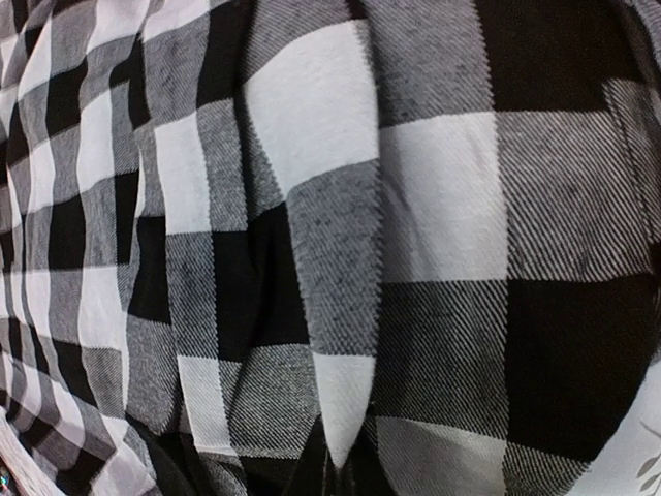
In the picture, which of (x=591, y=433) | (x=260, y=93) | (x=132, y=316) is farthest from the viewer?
(x=132, y=316)

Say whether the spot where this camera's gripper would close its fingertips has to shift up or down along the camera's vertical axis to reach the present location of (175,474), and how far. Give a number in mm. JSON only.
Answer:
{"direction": "down", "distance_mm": 35}

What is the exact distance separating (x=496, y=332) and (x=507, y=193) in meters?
0.03

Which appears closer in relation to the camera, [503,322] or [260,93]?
[503,322]

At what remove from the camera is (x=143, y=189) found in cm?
12.5

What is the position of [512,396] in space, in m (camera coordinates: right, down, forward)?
(0.042, 0.035, 0.069)

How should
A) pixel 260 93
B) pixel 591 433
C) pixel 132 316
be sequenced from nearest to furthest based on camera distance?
pixel 591 433
pixel 260 93
pixel 132 316

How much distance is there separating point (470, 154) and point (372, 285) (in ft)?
0.12

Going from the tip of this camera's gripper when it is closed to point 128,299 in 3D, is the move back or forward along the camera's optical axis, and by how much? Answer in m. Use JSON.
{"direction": "forward", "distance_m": 0.041}

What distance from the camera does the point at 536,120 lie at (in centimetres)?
6.7

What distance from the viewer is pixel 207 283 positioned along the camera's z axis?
0.10m

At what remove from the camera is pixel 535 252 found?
0.07 m

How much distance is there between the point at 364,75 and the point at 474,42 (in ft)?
0.09

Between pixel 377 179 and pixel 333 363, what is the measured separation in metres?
0.04

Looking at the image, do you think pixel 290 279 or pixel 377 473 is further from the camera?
pixel 290 279

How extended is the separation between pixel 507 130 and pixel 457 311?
0.04 meters

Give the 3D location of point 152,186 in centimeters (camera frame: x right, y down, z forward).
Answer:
(-6.8, -2.2, 12.1)

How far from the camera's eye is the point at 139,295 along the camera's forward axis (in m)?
0.12

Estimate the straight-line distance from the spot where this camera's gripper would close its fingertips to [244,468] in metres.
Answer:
0.04

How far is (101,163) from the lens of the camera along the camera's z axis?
0.451 ft

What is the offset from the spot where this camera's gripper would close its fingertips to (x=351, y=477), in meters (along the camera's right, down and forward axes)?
(0.003, -0.004, -0.032)

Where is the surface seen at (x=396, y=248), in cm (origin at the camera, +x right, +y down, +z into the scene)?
(1.5, 0.1, 8.3)

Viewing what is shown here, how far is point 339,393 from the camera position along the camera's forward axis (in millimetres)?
77

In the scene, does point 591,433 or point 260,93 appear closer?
point 591,433

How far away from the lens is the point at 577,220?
6.2 cm

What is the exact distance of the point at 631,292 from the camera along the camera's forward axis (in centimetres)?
5.5

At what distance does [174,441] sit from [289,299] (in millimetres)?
73
